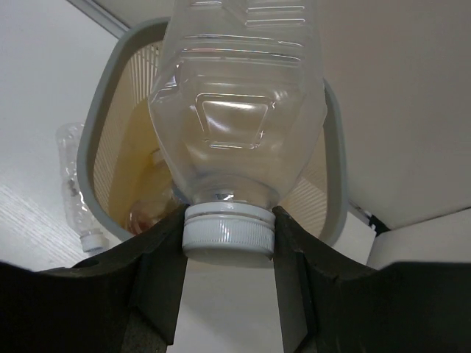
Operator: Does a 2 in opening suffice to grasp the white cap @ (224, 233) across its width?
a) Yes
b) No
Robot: a)
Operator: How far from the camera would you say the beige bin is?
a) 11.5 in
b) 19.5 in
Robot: a)
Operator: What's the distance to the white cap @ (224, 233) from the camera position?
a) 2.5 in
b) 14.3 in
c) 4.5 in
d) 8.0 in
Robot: c)
